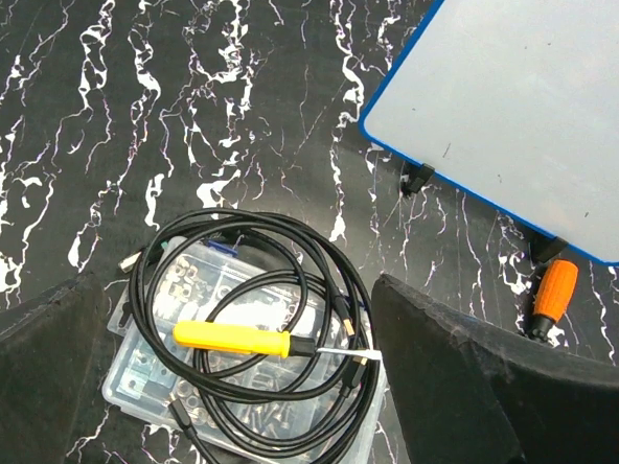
Would a small rightward shift of the gripper, as seen by the wrist camera, take it away from or toward the orange-handled screwdriver @ (559, 278)?
Toward.
Suppose you stand behind the camera facing the same way. Which shoulder, right or left, is the whiteboard @ (535, 95) closer to?
Right.
